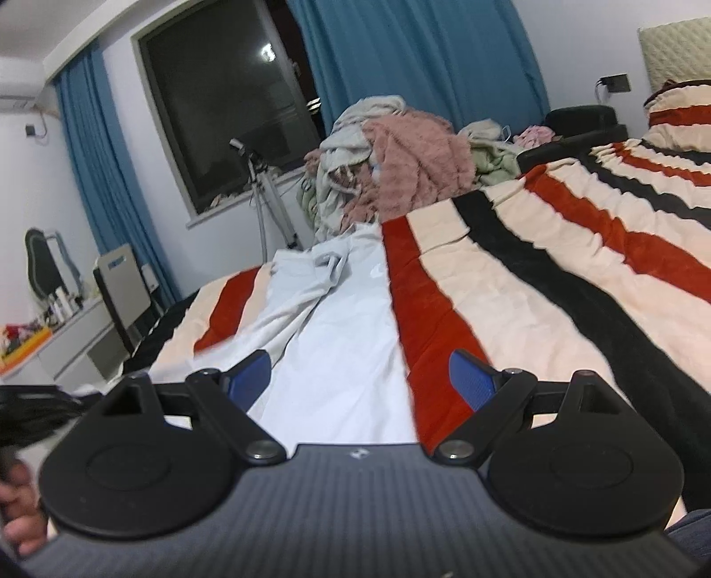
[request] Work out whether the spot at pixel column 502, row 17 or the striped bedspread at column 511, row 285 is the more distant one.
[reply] The spot at pixel column 502, row 17 lies farther out.
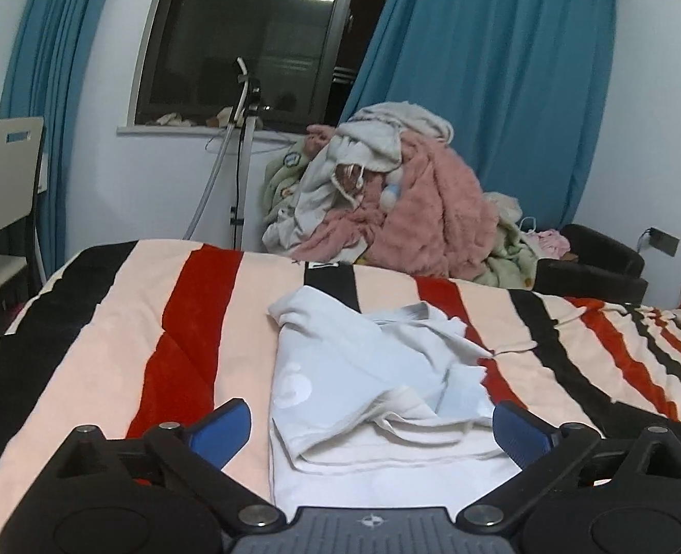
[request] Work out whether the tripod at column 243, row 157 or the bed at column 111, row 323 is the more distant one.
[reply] The tripod lies farther out.
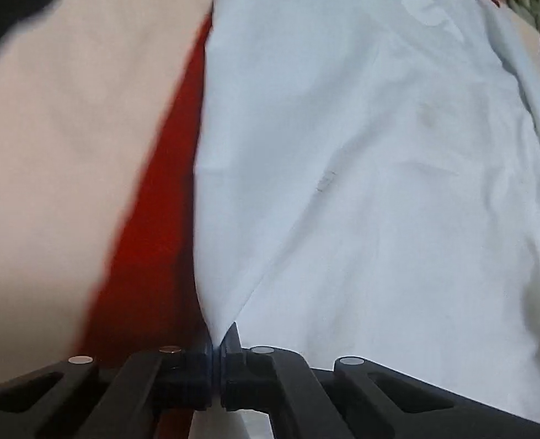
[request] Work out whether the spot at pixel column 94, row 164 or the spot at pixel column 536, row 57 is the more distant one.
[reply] The spot at pixel column 536, row 57 lies farther out.
